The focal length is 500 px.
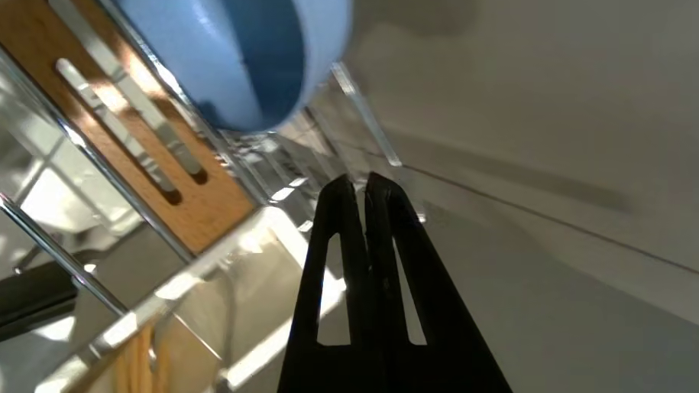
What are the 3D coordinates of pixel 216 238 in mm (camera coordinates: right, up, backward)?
(-73, -23, -267)

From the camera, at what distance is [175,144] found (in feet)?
0.84

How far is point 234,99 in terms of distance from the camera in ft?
0.89

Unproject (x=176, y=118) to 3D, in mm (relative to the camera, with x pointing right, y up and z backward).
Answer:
(-87, 39, -246)

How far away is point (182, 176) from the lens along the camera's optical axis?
25.3cm

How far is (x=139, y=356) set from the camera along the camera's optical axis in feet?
0.93

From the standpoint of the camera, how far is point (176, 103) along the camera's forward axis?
9.67 inches

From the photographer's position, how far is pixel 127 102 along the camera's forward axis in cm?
23.9

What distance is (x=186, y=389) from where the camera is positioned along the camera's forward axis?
0.29m

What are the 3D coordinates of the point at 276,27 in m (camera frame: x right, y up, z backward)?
(-0.040, 0.090, -0.267)

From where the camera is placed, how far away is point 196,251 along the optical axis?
0.27m

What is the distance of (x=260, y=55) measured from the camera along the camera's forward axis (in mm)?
275
